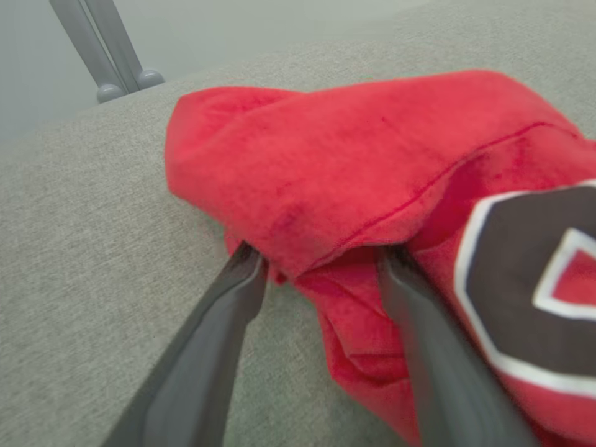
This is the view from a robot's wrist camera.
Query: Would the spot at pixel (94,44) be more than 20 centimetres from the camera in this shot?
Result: yes
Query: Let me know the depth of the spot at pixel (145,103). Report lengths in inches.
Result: 9
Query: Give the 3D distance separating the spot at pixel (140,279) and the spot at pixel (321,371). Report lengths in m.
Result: 0.08
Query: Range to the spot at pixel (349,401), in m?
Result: 0.10
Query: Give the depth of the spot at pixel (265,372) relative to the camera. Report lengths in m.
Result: 0.11
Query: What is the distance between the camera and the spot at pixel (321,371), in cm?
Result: 10
